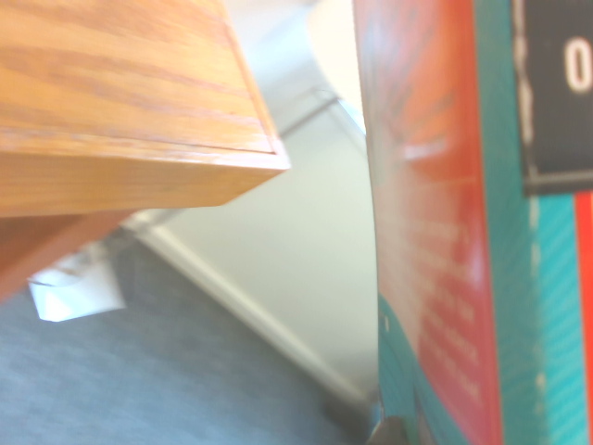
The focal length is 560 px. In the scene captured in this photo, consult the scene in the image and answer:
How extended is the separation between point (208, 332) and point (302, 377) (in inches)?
17.10

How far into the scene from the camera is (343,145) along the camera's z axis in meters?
1.385

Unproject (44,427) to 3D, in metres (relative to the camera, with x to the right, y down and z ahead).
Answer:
(-0.525, 0.437, 1.173)

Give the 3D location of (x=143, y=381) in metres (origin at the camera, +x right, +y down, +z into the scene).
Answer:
(-0.386, 0.411, 1.414)

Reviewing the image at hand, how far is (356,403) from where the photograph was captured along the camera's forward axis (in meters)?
2.031

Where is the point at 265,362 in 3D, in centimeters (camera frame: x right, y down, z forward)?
(-10.4, 46.8, 181.5)

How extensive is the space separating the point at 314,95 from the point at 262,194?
0.343m

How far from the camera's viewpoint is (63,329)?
1.296 metres

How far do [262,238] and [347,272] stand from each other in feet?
0.894

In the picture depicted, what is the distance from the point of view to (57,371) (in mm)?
1246

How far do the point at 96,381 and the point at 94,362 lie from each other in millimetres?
43

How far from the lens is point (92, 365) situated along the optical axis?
1318 mm

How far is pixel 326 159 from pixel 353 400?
1008 millimetres

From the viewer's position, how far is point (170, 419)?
143.3 centimetres

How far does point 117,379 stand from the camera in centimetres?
135.6

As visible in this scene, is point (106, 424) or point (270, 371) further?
point (270, 371)

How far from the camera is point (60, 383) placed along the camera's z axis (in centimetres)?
123.9

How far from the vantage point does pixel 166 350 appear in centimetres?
151.4

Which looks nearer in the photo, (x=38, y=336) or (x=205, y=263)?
(x=38, y=336)

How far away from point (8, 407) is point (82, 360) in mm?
193
